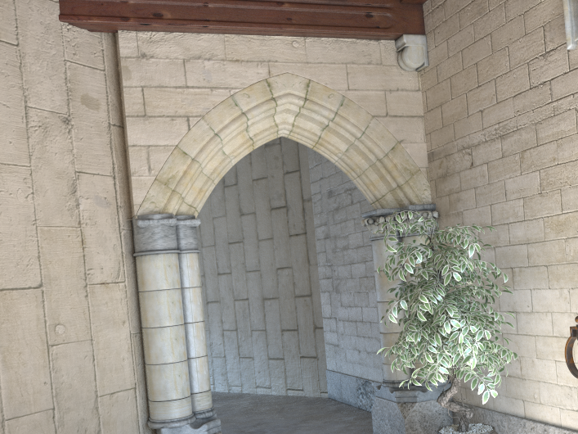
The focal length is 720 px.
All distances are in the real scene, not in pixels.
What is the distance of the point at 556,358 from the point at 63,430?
2832 millimetres

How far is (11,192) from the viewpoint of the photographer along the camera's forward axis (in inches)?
159

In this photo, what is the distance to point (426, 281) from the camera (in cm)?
414

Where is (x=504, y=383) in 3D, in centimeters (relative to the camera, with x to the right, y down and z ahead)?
(138, 106, 450)

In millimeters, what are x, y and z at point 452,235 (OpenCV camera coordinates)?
(910, 101, 3994)

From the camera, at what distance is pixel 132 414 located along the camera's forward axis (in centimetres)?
457

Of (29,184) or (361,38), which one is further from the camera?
(361,38)

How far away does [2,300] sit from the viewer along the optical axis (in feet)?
12.7

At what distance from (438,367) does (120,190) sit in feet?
7.62

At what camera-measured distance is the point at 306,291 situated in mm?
7766

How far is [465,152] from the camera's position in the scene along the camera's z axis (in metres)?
4.83

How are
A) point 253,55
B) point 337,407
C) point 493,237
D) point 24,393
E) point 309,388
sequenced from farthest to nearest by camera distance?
point 309,388 → point 337,407 → point 253,55 → point 493,237 → point 24,393

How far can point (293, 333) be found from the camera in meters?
7.90

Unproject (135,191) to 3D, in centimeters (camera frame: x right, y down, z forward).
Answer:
(-97, -16, 465)

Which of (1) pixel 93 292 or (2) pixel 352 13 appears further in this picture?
(2) pixel 352 13

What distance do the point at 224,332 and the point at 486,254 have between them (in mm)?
4685

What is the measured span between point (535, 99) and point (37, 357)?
3137 millimetres

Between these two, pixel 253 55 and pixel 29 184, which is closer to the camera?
pixel 29 184

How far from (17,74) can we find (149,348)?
1.77 meters

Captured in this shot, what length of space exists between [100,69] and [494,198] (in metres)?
2.62

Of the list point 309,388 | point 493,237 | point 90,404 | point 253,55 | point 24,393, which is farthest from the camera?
point 309,388

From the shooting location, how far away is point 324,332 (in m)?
7.58

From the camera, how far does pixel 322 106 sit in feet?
16.8
